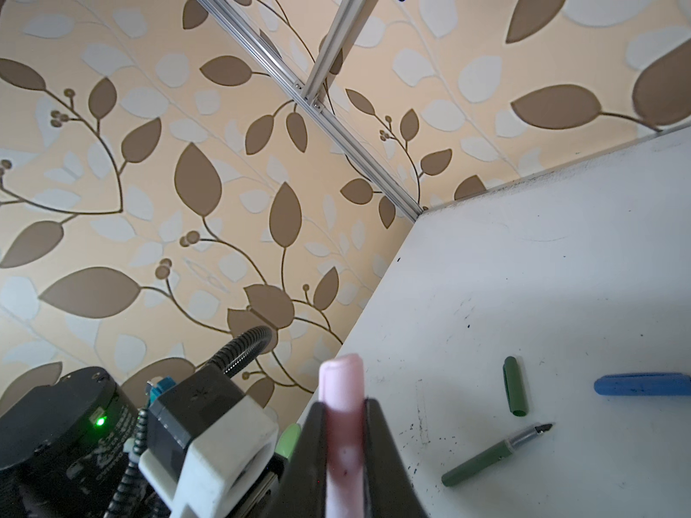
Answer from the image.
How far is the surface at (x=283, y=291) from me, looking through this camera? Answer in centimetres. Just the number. 71.6
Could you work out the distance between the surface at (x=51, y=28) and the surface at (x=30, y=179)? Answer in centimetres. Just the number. 28.8
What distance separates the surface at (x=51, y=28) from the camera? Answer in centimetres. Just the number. 56.0
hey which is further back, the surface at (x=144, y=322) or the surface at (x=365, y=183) surface at (x=365, y=183)
